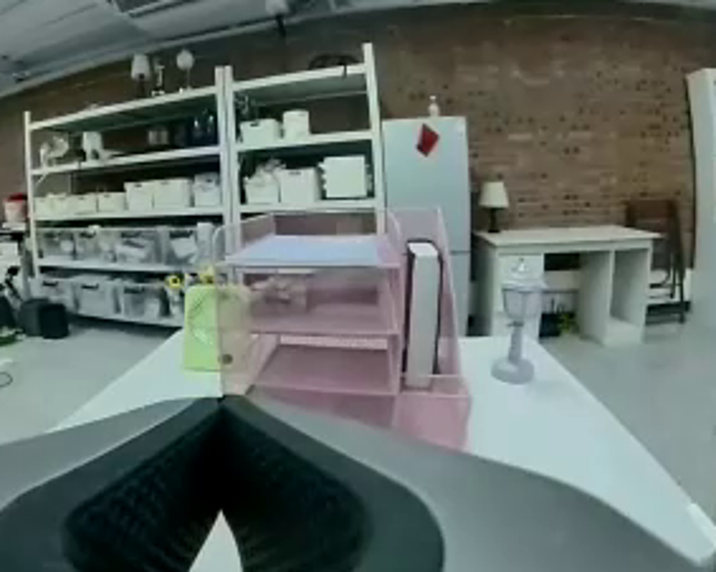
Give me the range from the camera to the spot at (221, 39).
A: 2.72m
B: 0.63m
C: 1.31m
A
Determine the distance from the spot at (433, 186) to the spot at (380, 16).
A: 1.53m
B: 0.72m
A
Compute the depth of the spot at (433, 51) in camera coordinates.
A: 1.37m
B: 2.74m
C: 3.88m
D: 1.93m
B
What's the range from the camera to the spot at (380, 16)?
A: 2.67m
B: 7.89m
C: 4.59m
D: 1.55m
A
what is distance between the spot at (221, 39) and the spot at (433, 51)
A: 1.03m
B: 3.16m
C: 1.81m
C
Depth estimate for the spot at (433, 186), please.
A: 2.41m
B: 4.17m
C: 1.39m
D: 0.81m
A
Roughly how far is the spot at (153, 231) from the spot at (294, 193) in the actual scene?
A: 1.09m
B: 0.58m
A
